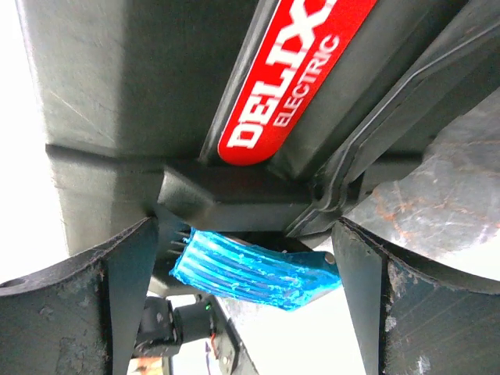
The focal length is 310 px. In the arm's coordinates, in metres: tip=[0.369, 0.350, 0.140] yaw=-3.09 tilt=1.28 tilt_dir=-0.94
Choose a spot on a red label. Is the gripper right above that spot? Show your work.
Red label: pixel (309, 33)
Where the gripper would land: (244, 224)
Gap right in the image ≈ 0.071 m
Gap up in the image ≈ 0.056 m
Image right, in the arm's axes = (cos(yaw), sin(yaw)) = (cos(-3.09), sin(-3.09)) = (-0.999, -0.052)
Image up, in the arm's axes = (-sin(yaw), cos(yaw)) = (0.052, -0.999)
Move = gap right · image right + gap up · image up = 0.071 · (-0.999, -0.052) + 0.056 · (0.052, -0.999) = (-0.068, -0.060) m
New position = tip + move = (0.369, 0.350) + (-0.068, -0.060) = (0.301, 0.290) m
Length of the move = √((-0.068)² + (-0.060)²) = 0.091 m
Lined up (within 0.02 m)? 0.091 ≥ 0.02, so no
